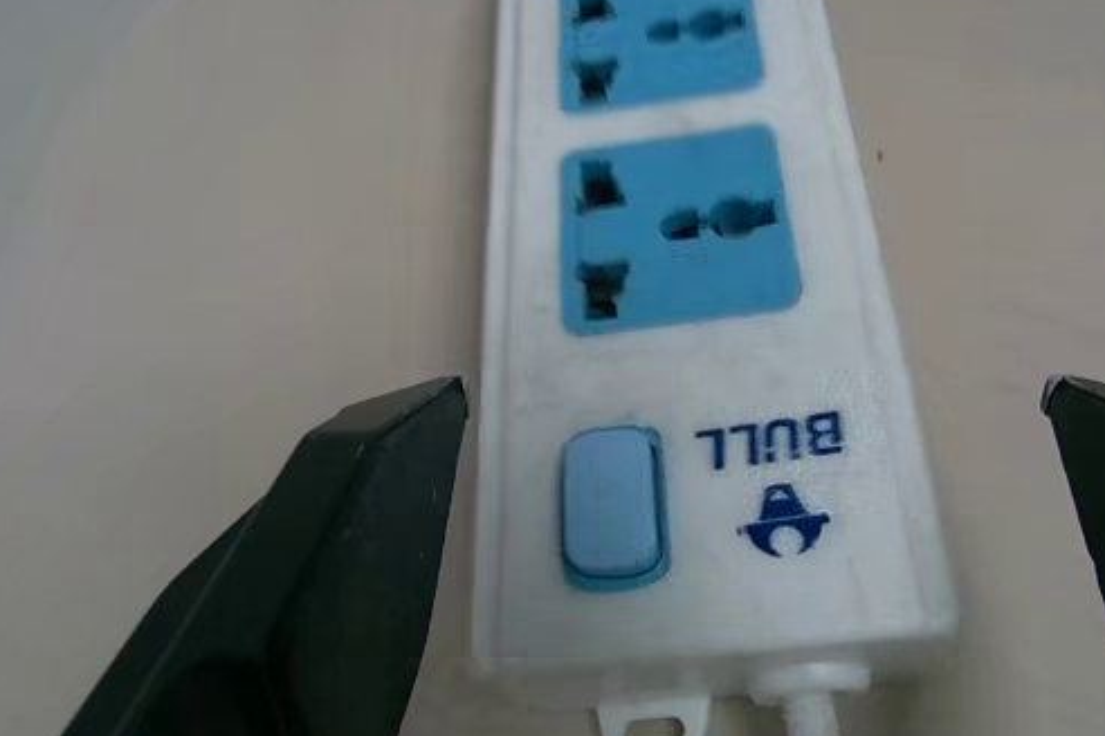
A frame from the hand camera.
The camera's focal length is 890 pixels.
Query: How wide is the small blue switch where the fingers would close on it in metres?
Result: 0.013
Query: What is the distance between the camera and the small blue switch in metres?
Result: 0.113
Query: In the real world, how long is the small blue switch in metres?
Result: 0.020
